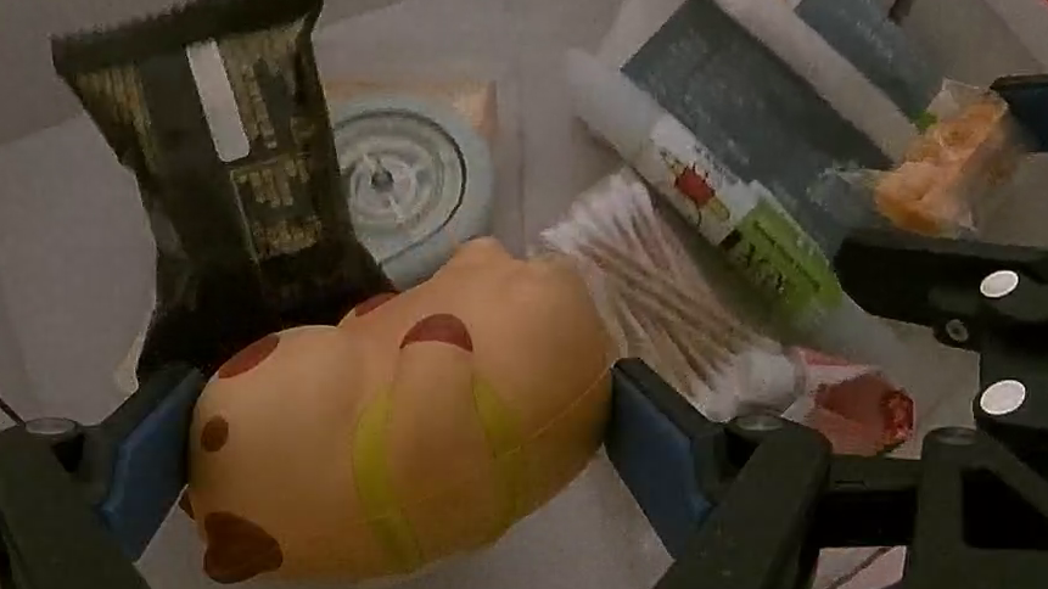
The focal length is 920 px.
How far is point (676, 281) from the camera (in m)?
0.233
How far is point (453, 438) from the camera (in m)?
0.127
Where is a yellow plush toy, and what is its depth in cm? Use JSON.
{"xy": [376, 446], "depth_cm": 12.7}
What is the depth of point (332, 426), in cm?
12.8
